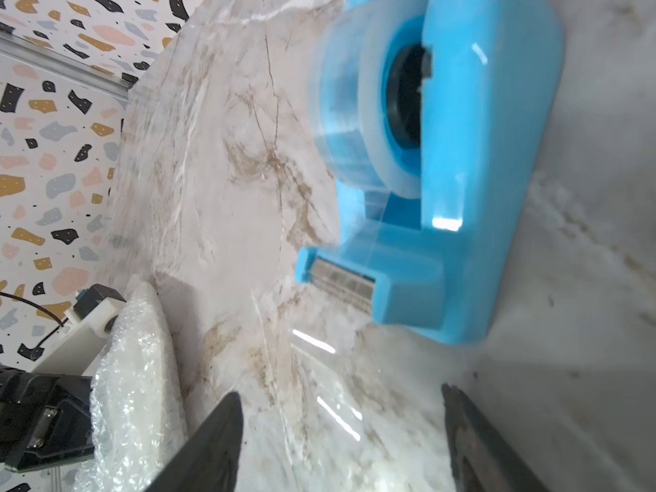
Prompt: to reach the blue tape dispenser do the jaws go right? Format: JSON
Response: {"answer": true}

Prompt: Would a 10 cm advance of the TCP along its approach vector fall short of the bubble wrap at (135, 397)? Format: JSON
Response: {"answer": false}

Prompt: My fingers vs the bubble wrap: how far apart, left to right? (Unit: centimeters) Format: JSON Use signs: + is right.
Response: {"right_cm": -14.1}

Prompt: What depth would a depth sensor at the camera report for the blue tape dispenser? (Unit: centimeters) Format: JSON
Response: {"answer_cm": 7.3}

